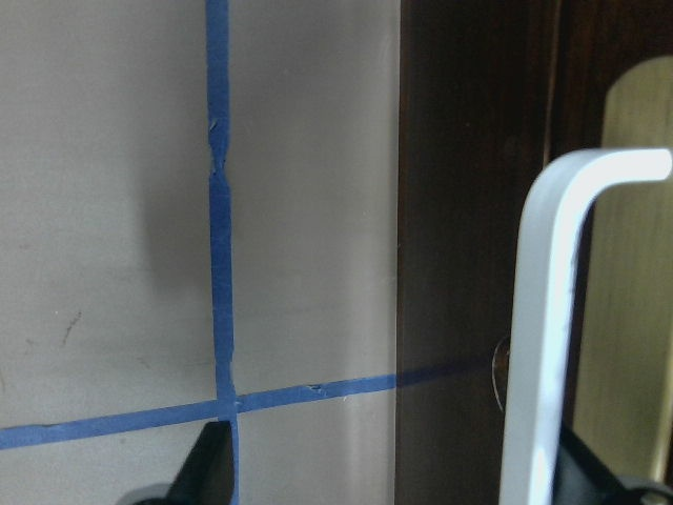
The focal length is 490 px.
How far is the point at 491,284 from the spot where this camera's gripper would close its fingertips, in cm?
7.1

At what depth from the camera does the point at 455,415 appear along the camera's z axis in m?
0.226

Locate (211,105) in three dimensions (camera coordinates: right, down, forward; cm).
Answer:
(-6.0, -7.1, 23.2)

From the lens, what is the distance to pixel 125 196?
0.748ft

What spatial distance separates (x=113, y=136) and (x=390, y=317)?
17.4 cm

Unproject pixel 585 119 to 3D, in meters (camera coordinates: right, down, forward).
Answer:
(0.071, -0.039, 0.141)

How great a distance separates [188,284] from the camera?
0.246 m

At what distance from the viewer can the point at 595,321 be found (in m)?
0.134

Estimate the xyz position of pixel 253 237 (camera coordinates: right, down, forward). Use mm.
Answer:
(-44, -9, 251)

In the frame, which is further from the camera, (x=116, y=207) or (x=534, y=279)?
(x=116, y=207)

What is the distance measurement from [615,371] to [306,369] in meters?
0.177

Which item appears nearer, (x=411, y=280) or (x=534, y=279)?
(x=534, y=279)

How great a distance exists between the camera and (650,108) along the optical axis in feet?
0.383

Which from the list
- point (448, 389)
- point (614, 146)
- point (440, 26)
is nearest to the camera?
point (614, 146)

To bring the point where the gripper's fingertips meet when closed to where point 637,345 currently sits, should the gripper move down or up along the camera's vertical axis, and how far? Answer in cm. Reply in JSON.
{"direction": "up", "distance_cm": 3.4}

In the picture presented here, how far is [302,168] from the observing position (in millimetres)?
252

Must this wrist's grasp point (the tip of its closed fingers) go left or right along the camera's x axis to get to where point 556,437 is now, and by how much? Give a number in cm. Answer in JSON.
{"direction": "right", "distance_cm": 4.5}

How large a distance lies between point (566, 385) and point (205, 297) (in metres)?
0.172

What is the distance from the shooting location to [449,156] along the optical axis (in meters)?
0.211

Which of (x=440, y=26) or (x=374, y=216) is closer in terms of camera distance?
(x=440, y=26)

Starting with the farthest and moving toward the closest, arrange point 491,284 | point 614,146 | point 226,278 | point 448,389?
point 226,278 → point 448,389 → point 491,284 → point 614,146

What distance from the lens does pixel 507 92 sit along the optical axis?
169 millimetres

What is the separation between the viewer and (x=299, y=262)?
0.262 metres

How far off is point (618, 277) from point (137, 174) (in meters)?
0.200

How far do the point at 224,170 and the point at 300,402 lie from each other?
13.6 cm

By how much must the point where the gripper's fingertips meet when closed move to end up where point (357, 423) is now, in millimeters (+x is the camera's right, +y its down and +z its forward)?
(-2, 45, 134)

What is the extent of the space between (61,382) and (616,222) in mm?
244
